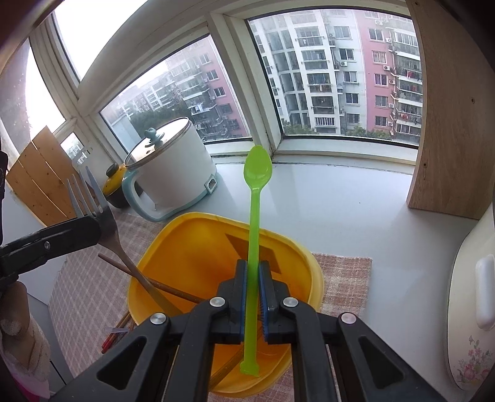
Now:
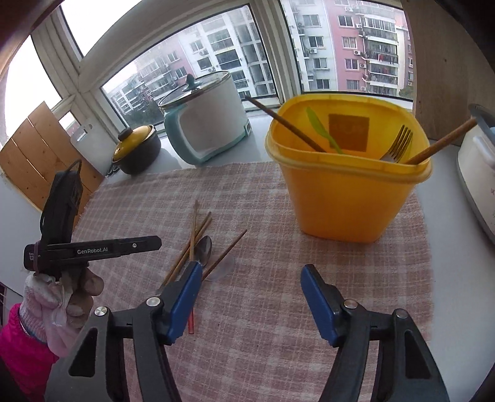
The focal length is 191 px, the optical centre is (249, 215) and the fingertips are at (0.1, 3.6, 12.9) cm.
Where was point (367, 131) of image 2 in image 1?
[275, 259]
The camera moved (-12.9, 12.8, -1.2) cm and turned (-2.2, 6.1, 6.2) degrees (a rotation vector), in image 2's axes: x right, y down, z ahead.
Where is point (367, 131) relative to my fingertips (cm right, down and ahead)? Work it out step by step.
Match in image 1: (275, 259)
Lens distortion: too large to triangulate
Depth ≈ 17.5 cm
Right of the camera ≈ 13.9 cm
Down from the camera ≈ -9.8 cm
From the fingertips = (right, down, depth) − fingertips = (13.9, -9.8, 17.5) − (0.1, 3.6, 12.9) = (13.8, -13.4, 4.6) cm
Would the fingertips close on that exact spot? no
